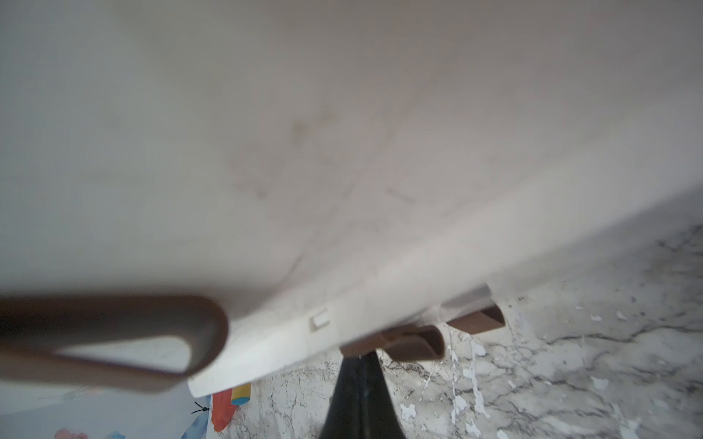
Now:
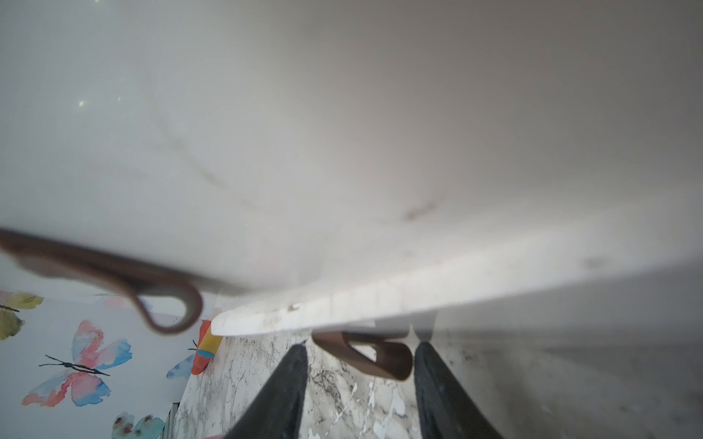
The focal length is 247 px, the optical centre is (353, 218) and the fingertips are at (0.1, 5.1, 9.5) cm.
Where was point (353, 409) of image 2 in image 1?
[440, 370]
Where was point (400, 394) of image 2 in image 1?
[477, 342]
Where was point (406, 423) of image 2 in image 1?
[489, 358]
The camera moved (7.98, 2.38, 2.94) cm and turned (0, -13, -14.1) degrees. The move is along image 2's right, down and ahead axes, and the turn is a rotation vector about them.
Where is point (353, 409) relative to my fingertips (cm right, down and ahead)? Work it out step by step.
Same point in image 1: (440, 370)
Lens distortion: small
Without the rotation = (440, 370) rotated by (0, 13, 14.1) degrees = (463, 410)
Disparity in x = 463 - 353 = 110 px
Pixels from centre = 463 - 353 = 110 px
Depth = (focal length × move right - pixels from centre × move ahead) / disparity = (247 × 7.98 - 110 × 2.94) / 110 = (1971.06 - 323.4) / 110 = 1647.66 / 110 = 15.0 cm
Right of the camera ≈ 0.0 cm
Down from the camera ≈ 10.9 cm
From the fingertips = (right, down, depth) - fingertips = (0.0, 10.9, 15.0) - (0.1, 5.1, 9.5) = (-0.1, 5.8, 5.5) cm
Would the fingertips close on that exact spot? no
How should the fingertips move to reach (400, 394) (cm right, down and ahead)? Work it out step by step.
Same point in image 1: (477, 342)
Lens distortion: small
Without the rotation = (477, 342) rotated by (0, 13, 14.1) degrees = (515, 397)
Disparity in x = 515 - 400 = 115 px
Pixels from centre = 515 - 353 = 162 px
Depth = (focal length × move right - pixels from centre × move ahead) / disparity = (247 × 7.98 - 162 × 2.94) / 115 = (1971.06 - 476.28) / 115 = 1494.78 / 115 = 13.0 cm
Right of the camera ≈ 2.5 cm
Down from the camera ≈ 8.7 cm
From the fingertips = (right, down, depth) - fingertips = (2.5, 8.7, 13.0) - (0.1, 5.1, 9.5) = (2.4, 3.6, 3.5) cm
Would the fingertips close on that exact spot? no
